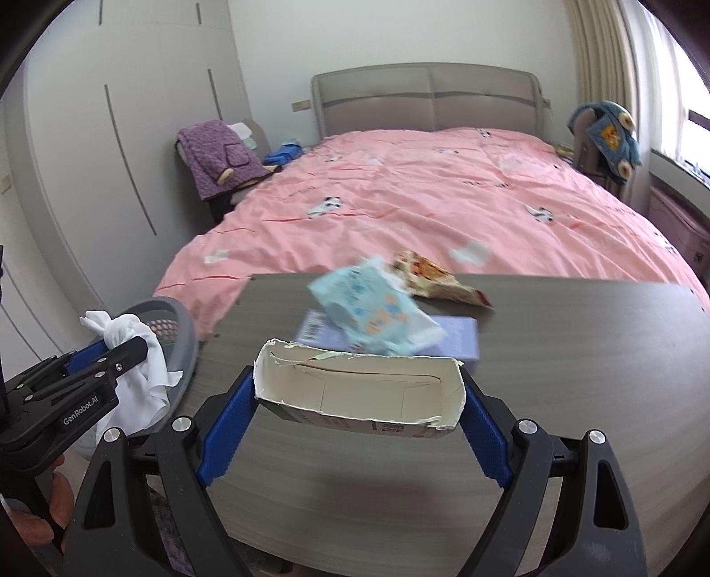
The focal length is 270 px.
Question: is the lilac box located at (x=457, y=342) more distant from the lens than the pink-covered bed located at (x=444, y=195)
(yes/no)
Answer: No.

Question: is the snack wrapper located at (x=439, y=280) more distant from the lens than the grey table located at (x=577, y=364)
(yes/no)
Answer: Yes.

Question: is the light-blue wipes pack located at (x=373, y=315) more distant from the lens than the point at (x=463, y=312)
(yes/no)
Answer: No.

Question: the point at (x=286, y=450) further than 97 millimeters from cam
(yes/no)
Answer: Yes.

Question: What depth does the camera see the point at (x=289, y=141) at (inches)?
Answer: Estimated at 82.8 inches.

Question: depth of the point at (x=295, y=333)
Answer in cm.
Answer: Roughly 27.7 centimeters from the viewpoint.

